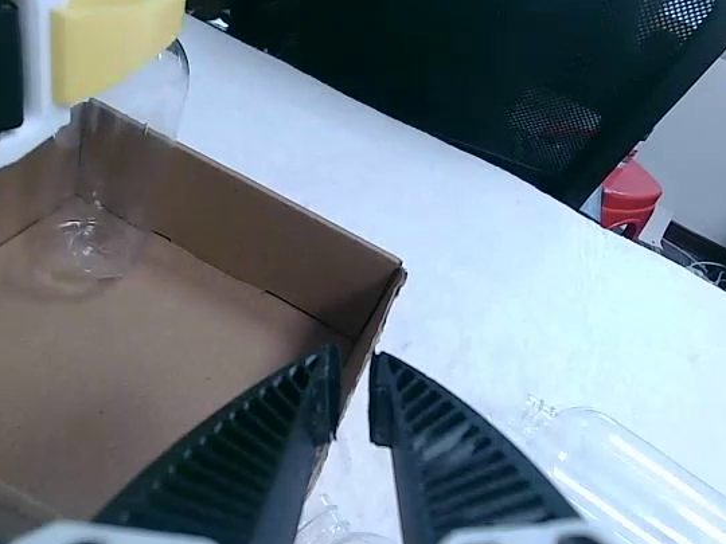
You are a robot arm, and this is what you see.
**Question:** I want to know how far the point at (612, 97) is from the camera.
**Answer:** 521 millimeters.

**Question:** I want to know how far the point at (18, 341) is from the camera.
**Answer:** 226 millimeters.

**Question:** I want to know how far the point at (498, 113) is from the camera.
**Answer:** 561 millimeters.

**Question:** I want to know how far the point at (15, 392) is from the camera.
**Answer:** 213 millimeters.

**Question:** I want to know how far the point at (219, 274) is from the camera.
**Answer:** 283 millimeters.

